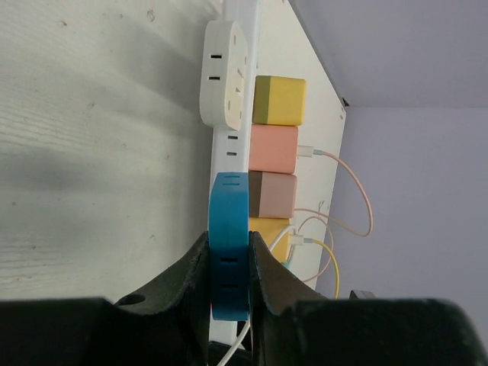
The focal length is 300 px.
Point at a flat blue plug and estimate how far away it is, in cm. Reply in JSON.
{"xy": [229, 207], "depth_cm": 12.3}
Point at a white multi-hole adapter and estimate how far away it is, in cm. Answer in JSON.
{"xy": [223, 75], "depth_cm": 18.1}
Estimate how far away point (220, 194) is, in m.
0.126
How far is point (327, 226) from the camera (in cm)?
75.2
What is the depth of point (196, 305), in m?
0.093
